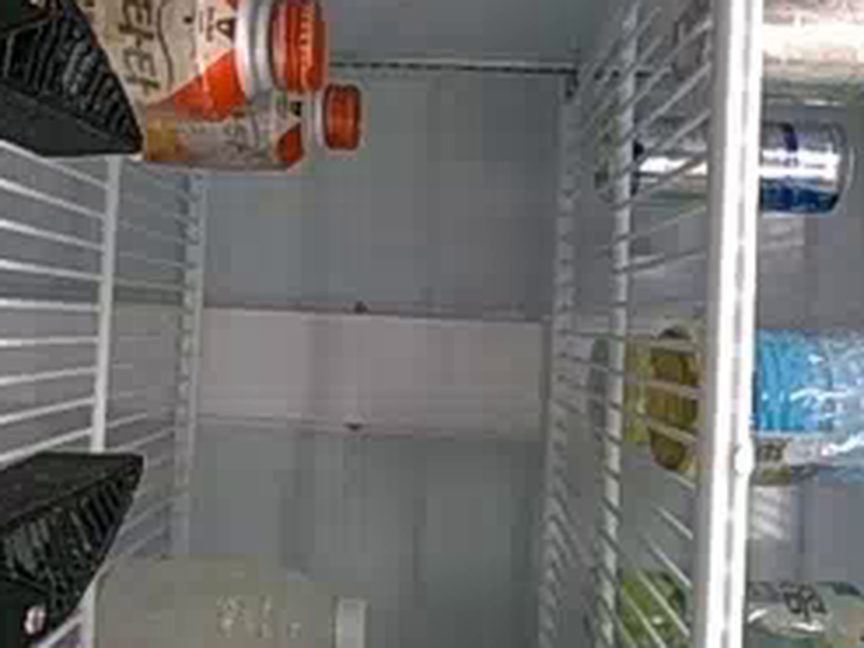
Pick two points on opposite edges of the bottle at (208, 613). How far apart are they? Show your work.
Actual size: about 15.0 cm
Endpoints: (108, 595), (362, 641)
Size in the image = sqrt((362 - 108)^2 + (641 - 595)^2) = 258 px
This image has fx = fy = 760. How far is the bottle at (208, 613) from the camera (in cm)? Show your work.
Distance from the camera = focal length * actual size / size in the image = 760 * 15.0 / 258 = 44.2 cm
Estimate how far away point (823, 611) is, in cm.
40.4
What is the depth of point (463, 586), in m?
0.591
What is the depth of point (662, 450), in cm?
31.6
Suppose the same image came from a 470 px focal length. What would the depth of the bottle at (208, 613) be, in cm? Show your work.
Distance from the camera = focal length * actual size / size in the image = 470 * 15.0 / 258 = 27.3 cm
